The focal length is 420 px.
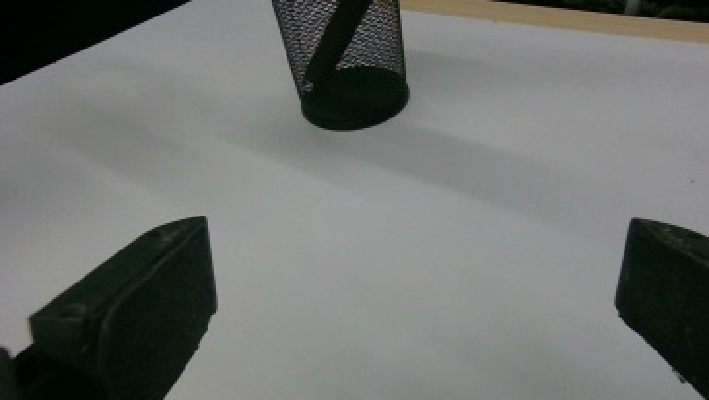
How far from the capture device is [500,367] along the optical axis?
0.539 feet

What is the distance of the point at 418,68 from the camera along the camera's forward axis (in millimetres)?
346

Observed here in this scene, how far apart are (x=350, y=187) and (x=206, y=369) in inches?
4.88

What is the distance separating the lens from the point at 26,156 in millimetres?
344

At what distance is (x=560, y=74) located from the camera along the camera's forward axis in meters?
0.306

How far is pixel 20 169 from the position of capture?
330 millimetres

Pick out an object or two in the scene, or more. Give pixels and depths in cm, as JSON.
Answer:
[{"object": "cup", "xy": [346, 55], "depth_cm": 26.2}]

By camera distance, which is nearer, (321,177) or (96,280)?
(96,280)

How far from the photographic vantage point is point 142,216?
0.268 m

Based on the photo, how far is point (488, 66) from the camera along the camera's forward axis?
33.0cm

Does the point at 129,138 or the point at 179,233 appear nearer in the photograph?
the point at 179,233

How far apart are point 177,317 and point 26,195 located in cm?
30.5

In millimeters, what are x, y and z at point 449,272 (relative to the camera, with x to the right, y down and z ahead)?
(46, 35, 201)

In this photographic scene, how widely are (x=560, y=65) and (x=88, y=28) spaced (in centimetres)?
122.5

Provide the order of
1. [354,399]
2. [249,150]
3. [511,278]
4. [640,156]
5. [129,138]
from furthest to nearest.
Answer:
[129,138] → [249,150] → [640,156] → [511,278] → [354,399]

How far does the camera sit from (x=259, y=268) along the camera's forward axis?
222 mm

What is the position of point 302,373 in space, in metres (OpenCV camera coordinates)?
(-0.022, 0.073, 0.177)

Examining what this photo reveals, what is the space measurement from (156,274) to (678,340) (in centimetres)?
9.1
